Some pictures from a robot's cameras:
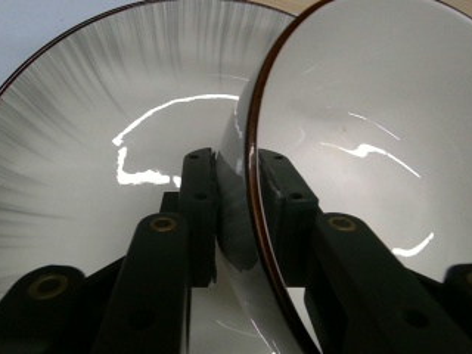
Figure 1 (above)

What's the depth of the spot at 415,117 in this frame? 12.7 cm
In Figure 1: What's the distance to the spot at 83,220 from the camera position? 10.7 cm
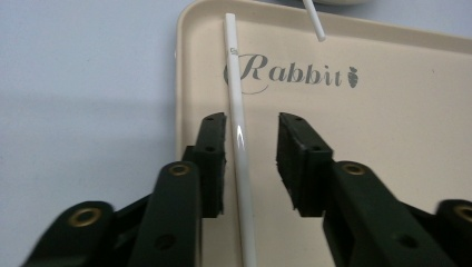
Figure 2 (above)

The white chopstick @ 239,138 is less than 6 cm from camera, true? nope
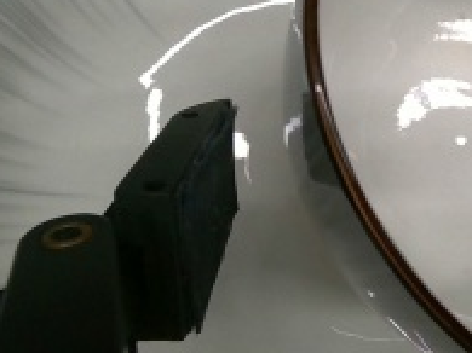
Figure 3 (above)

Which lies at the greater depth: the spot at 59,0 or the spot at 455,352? the spot at 59,0
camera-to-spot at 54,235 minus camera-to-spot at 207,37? -7.1 cm
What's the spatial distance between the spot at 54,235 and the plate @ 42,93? 6.3 cm
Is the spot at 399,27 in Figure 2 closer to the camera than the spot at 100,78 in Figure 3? nope
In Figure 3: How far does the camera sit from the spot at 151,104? 13.7 cm
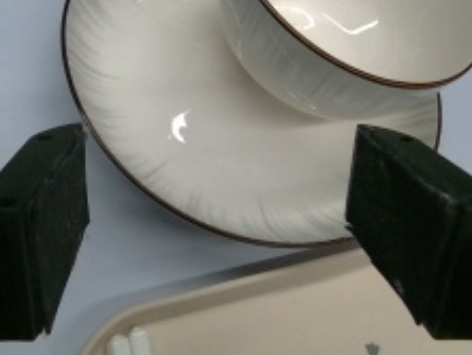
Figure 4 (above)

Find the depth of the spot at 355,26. 23.8 cm
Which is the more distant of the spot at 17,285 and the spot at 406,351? the spot at 406,351
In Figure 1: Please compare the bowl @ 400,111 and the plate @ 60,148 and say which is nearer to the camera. the plate
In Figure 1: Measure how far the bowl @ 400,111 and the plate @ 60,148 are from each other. 12.6 cm
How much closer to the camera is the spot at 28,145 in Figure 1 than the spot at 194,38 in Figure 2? 5.2 cm
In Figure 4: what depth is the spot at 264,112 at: 23.1 cm
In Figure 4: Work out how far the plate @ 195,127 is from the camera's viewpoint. 21.6 cm
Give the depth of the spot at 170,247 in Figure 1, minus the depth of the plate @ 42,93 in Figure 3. -6.4 cm
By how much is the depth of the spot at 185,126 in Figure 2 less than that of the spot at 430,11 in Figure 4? 10.3 cm
